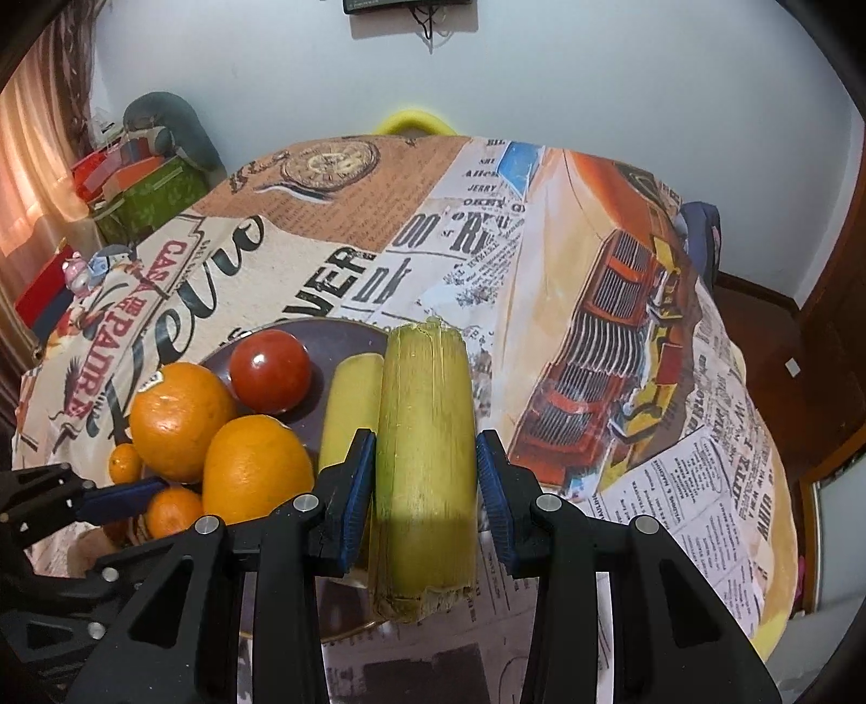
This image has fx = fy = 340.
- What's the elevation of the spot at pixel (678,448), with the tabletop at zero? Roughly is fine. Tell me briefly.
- It's 0 in up.
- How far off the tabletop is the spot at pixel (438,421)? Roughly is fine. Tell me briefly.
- Its height is 3 in.
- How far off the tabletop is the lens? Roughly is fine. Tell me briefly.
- It's 7 in up.
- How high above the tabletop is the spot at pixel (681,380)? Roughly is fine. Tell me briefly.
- Its height is 0 in.
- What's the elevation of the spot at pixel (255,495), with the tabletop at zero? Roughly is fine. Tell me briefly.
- Its height is 2 in.
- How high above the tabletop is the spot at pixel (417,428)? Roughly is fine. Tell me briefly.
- Its height is 3 in.
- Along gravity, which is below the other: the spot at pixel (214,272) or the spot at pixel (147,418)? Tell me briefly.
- It's the spot at pixel (214,272).
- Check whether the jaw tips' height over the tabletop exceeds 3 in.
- No.
